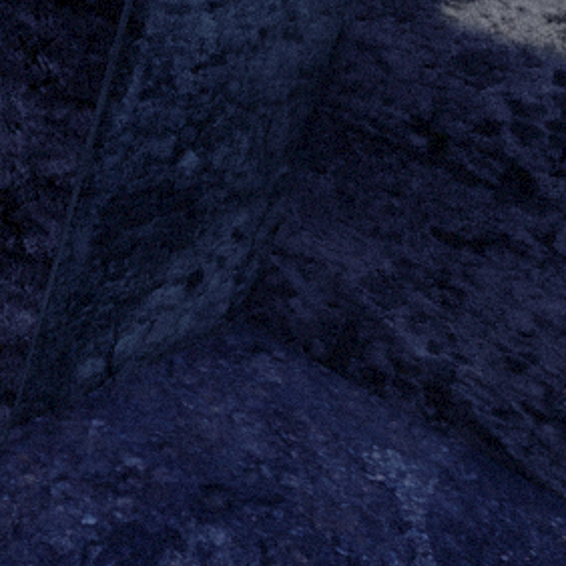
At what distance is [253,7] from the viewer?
10.4 ft

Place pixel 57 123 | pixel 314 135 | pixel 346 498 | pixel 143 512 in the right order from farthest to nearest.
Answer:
1. pixel 314 135
2. pixel 346 498
3. pixel 143 512
4. pixel 57 123

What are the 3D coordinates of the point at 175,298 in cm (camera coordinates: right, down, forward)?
(-67, 8, 388)

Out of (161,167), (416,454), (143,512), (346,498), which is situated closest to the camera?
(143,512)

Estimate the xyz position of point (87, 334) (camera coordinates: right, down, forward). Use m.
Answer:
(-1.00, 0.25, 3.18)

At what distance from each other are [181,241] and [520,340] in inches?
89.1

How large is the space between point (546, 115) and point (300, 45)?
5.08 feet

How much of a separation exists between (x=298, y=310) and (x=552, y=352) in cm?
167

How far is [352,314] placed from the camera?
4.80 meters

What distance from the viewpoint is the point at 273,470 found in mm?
3542

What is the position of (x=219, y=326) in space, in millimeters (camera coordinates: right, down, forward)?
(-487, 296, 4723)

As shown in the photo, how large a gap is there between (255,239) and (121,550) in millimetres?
2439

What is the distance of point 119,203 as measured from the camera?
2.91 metres

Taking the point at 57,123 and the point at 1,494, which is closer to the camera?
the point at 57,123

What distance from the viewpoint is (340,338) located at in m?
4.87

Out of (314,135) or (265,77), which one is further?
(314,135)

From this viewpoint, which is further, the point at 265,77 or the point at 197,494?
the point at 265,77

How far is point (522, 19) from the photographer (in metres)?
4.02

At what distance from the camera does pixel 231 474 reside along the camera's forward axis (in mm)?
3365

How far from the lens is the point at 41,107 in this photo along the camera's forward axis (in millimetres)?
1156

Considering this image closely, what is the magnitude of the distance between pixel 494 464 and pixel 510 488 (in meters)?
0.23

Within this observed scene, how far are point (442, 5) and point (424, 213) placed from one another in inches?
53.3

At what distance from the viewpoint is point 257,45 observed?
133 inches
